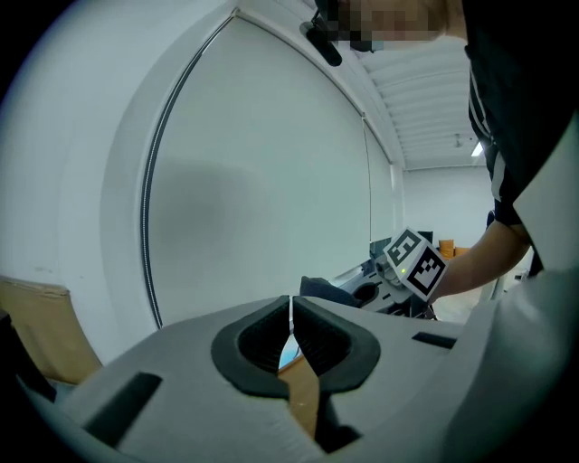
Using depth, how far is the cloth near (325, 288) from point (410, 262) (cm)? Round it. roughly 13 cm
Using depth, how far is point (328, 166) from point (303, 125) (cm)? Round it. roughly 32 cm
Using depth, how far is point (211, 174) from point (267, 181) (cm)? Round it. roughly 23 cm
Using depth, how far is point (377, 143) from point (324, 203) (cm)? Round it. roughly 224 cm
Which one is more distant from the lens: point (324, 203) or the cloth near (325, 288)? It would be point (324, 203).
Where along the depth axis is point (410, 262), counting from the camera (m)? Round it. 0.14 m or so.
